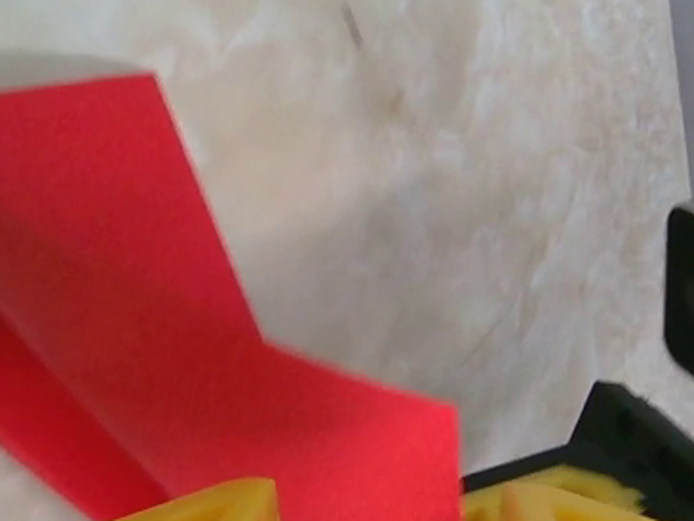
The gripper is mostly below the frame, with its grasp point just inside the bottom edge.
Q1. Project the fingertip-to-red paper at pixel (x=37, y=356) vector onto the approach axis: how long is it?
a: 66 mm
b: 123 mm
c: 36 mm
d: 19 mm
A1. c

